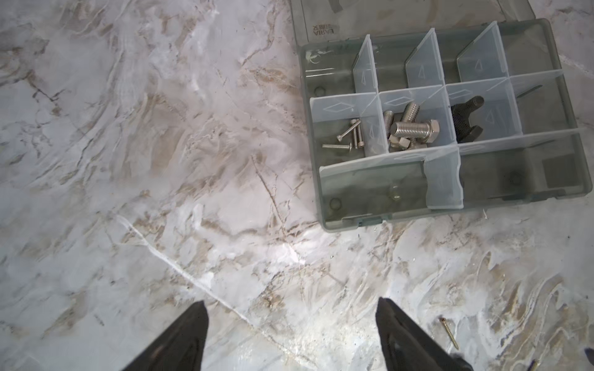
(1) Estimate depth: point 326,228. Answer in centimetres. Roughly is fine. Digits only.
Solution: 22
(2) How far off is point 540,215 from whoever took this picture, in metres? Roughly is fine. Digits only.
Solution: 0.27
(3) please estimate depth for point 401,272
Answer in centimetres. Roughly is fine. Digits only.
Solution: 26
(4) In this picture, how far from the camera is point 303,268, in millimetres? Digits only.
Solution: 259
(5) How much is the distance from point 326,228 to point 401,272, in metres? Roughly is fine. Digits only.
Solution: 0.12
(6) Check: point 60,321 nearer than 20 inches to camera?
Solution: Yes.
